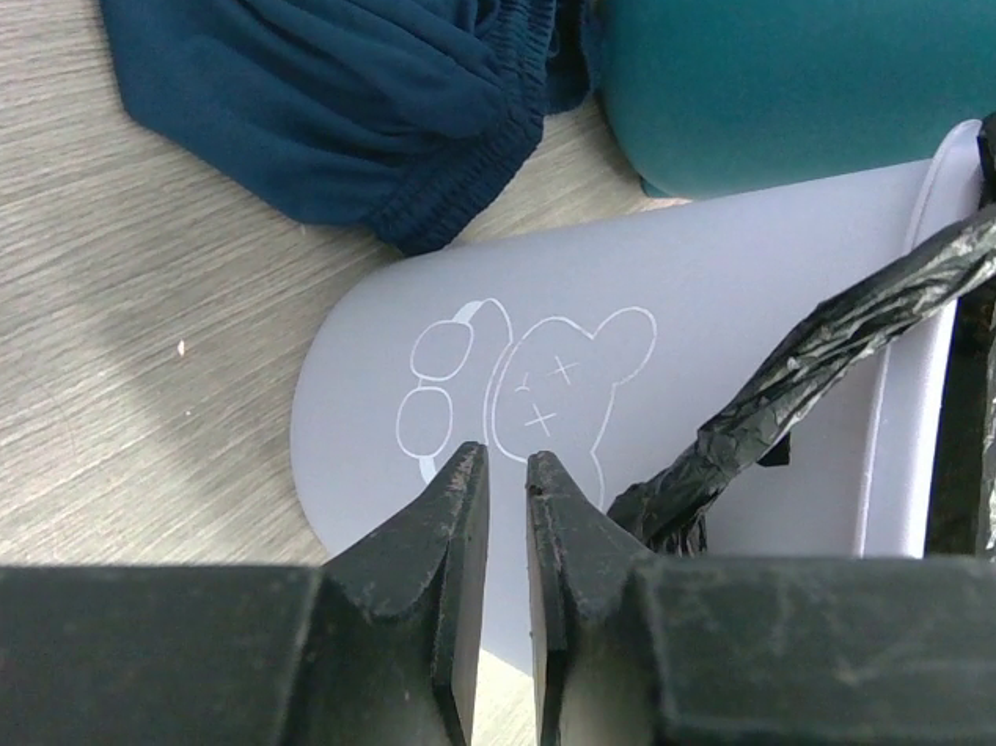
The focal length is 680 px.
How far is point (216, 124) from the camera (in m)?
0.272
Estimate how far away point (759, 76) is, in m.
0.392
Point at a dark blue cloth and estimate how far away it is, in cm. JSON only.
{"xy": [365, 101], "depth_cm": 29.3}
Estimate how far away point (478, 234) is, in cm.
41.1
